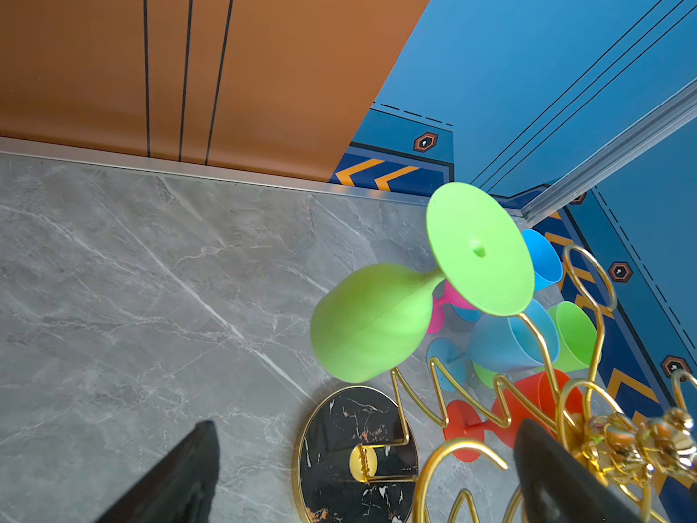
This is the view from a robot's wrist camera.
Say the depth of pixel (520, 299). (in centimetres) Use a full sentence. Along the camera's viewing axis, pixel (520, 299) is 17.4 cm out.
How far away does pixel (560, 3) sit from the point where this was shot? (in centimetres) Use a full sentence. From the viewpoint of this photo, pixel (560, 3) is 40.3 cm away.
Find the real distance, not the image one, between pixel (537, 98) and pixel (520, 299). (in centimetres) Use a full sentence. Measured in 3D, the distance from pixel (537, 98) to pixel (520, 299) is 51.1 cm.
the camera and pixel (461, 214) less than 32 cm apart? Yes
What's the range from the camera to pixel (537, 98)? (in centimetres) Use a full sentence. Pixel (537, 98) appears at a camera distance of 53.8 cm.
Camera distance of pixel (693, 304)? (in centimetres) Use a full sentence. The distance from the camera to pixel (693, 304) is 60.3 cm.
